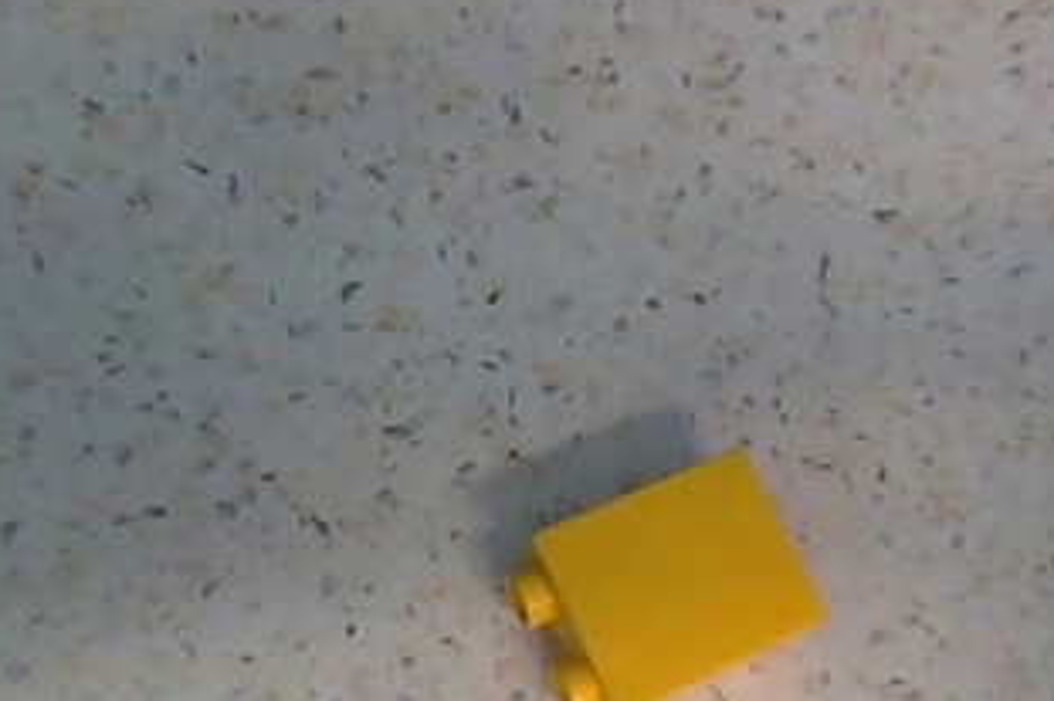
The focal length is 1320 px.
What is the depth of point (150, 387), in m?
0.204
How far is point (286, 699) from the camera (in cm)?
19.8
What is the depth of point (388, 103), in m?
0.229
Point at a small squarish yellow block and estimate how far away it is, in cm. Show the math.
Position in the image: (665, 587)
Opposite edges: (554, 639), (783, 528)
Apparent size = √((783 − 554)² + (639 − 528)²) = 254 px
True size ≈ 4.0 cm
Distance = focal length × true size ÷ apparent size = 1320 × 4.0 ÷ 254 = 20.8 cm
